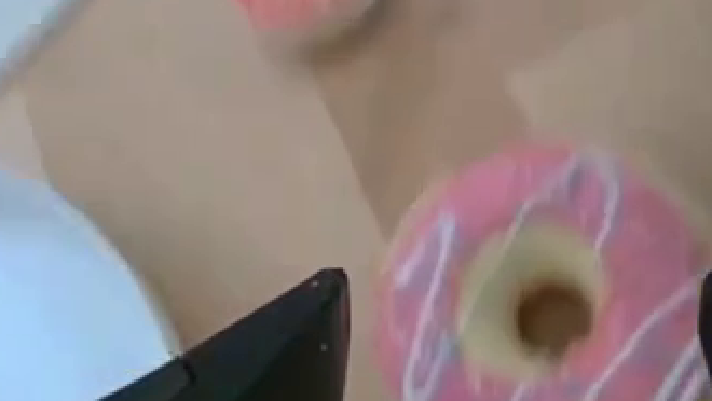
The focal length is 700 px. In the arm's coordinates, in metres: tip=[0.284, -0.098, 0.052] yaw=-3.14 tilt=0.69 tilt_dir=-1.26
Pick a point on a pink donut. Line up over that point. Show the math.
Pink donut: at (546, 328)
Where the gripper would land: (552, 348)
Error right in the picture ≈ -0.002 m
Error up in the picture ≈ 0.005 m
Picture right, in the arm's axes = (cos(yaw), sin(yaw)) = (cos(-3.14), sin(-3.14)) = (-1.000, -0.002)
Picture up, in the arm's axes = (-sin(yaw), cos(yaw)) = (0.002, -1.000)
Move = error right × picture right + error up × picture up = -0.002 × (-1.000, -0.002) + 0.005 × (0.002, -1.000) = (0.002, -0.005) m
New position = tip + move = (0.284, -0.098) + (0.002, -0.005) = (0.286, -0.103) m
Distance to move = √(0.002² + (-0.005)²) = 0.005 m
Lined up before the move (within 0.02 m)? 0.005 < 0.02, so yes
